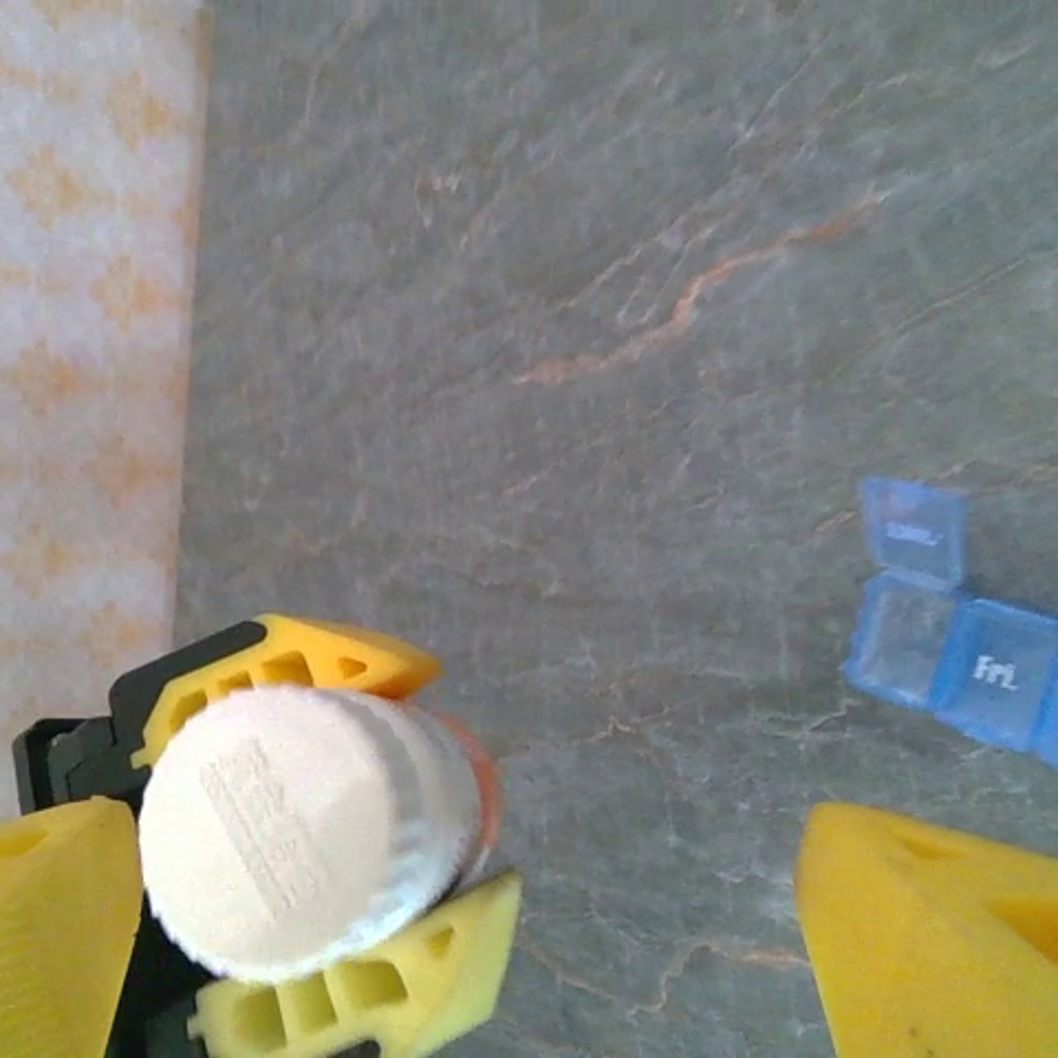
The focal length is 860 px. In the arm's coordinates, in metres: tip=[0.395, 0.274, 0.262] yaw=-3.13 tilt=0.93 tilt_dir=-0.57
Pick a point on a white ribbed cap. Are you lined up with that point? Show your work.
White ribbed cap: at (309, 816)
Where the gripper would land, going straight down: (1055, 650)
Offset right in the image ≈ -0.037 m
Offset up in the image ≈ -0.007 m
Image right, in the arm's axes = (cos(yaw), sin(yaw)) = (cos(-3.13), sin(-3.13)) = (-1.000, -0.012)
Image up, in the arm's axes = (-sin(yaw), cos(yaw)) = (0.012, -1.000)
Move = offset right × image right + offset up × image up = -0.037 × (-1.000, -0.012) + (-0.007) × (0.012, -1.000) = (0.037, 0.007) m
New position = tip + move = (0.395, 0.274) + (0.037, 0.007) = (0.432, 0.281) m
Distance to move = √(0.037² + 0.007²) = 0.038 m
Lined up (within 0.02 m)? 0.038 ≥ 0.02, so no
